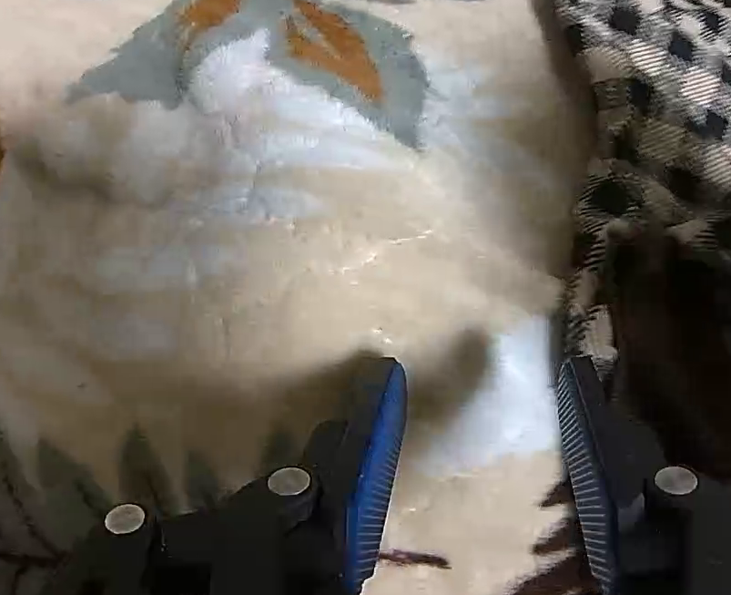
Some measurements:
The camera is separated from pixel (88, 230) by 5.6 inches.
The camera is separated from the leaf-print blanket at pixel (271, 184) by 5.3 inches.
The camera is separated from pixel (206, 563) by 2.8 inches.
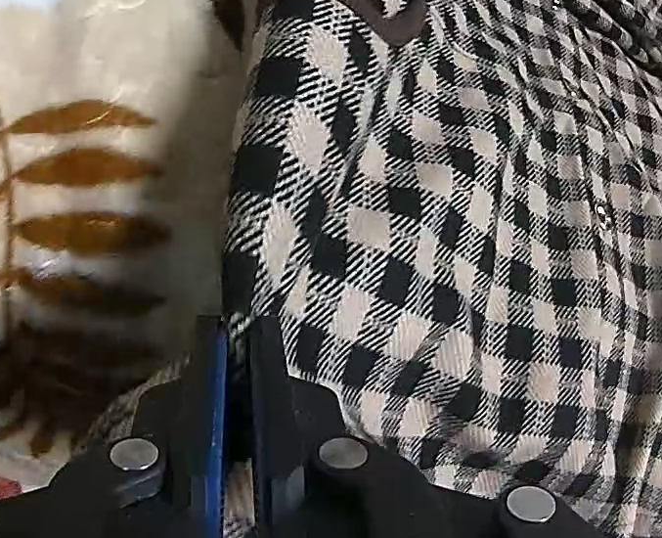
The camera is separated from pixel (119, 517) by 2.7 inches.
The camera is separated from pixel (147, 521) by 2.7 inches.
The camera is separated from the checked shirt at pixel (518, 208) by 8.8 inches.
